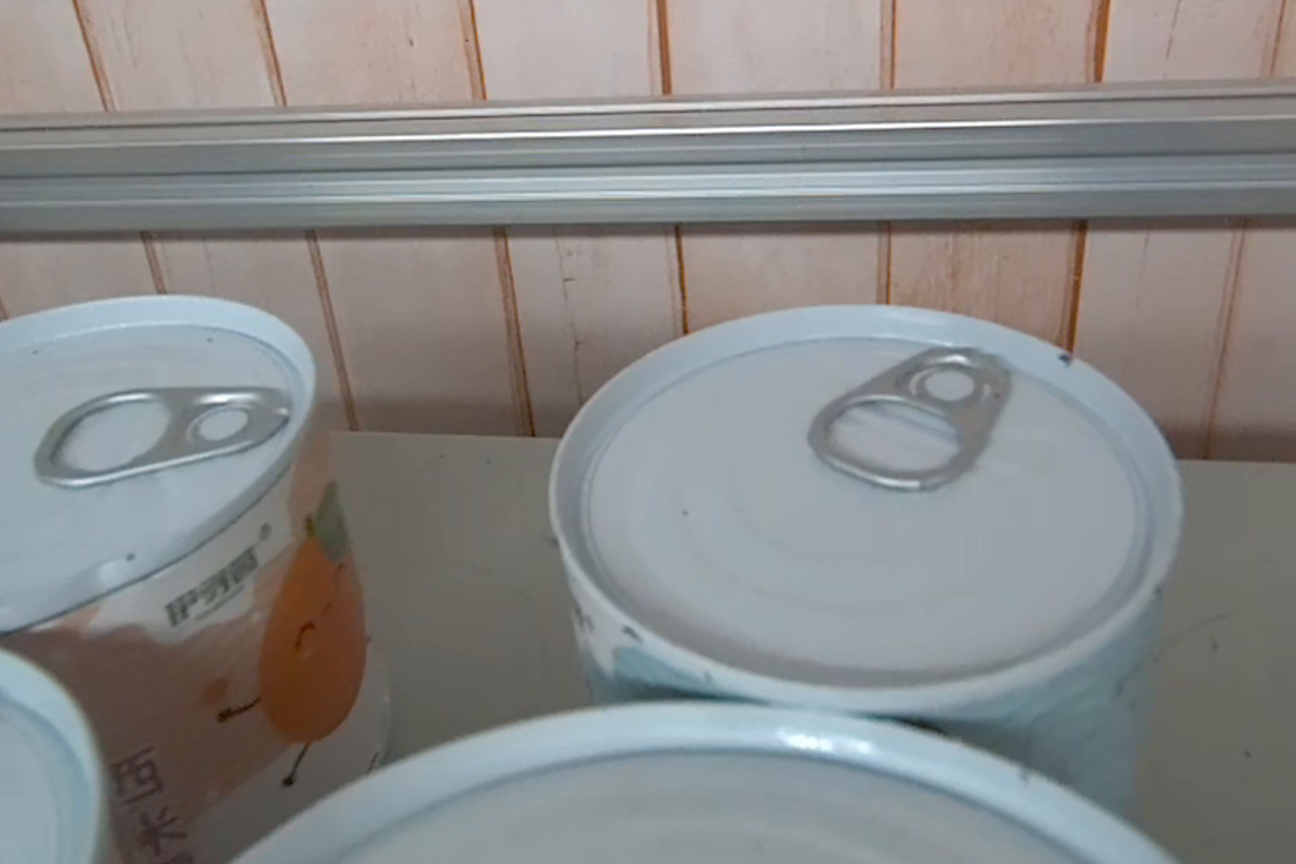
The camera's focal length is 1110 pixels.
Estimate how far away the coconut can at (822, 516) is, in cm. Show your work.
Physical size ≈ 7.0 cm
Edges: (555, 460), (1159, 587)
Size in pixels = √((1159 - 555)² + (587 - 460)²) = 617 px
Depth = focal length · physical size / size in pixels = 1110 · 7.0 / 617 = 12.6 cm
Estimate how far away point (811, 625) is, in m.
0.115
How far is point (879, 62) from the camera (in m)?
0.363
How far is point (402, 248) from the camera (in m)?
0.416
